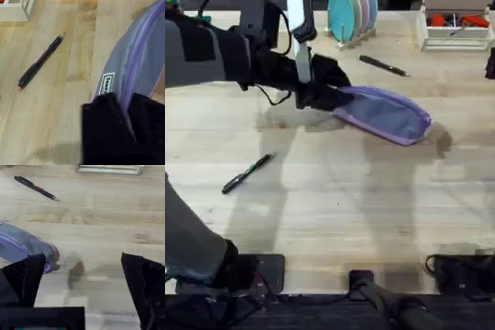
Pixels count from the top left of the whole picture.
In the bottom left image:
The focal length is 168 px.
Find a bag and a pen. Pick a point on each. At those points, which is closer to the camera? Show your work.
Bag: pixel (12, 240), depth ≈ 34.2 cm
Pen: pixel (35, 187), depth ≈ 46.6 cm
Compare the depths: 34.2 < 46.6
Closer: bag
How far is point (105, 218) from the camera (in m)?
0.451
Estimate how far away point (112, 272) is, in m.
0.424
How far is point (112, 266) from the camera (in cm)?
42.6
